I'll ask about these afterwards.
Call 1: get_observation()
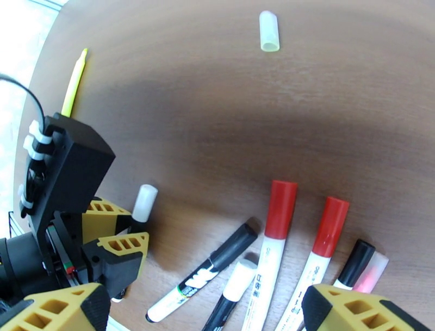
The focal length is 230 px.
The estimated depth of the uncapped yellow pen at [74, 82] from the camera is 27.4 cm.
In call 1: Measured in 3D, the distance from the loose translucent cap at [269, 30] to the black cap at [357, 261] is 17.8 cm.
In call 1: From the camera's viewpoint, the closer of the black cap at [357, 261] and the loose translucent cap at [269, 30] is the black cap.
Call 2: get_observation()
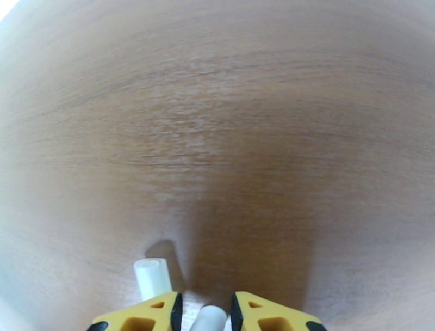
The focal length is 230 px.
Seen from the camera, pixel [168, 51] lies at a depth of 10.0 cm.
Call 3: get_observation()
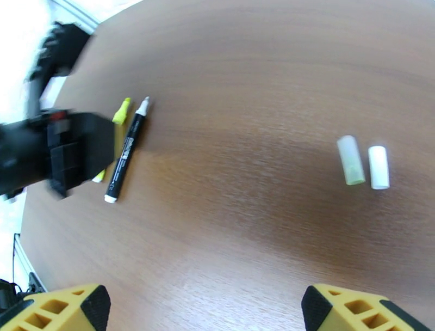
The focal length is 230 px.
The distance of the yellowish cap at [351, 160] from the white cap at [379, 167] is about 2.5 cm.
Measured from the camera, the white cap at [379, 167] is 13.7 cm away.
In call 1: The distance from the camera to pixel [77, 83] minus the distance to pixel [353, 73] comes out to 15.1 cm.
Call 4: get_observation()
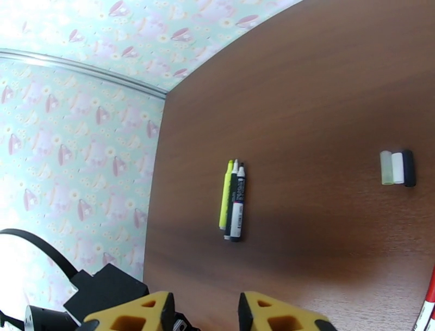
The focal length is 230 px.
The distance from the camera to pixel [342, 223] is 23.9 cm.
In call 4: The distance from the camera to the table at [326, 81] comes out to 28.2 cm.
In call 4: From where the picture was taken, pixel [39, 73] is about 52.7 cm away.
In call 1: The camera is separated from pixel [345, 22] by 12.7 cm.
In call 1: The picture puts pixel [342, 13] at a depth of 12.7 cm.
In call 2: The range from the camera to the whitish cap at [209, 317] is 9.1 cm.
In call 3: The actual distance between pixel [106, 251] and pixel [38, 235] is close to 27.0 cm.
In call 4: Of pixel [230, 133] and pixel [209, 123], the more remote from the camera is pixel [209, 123].
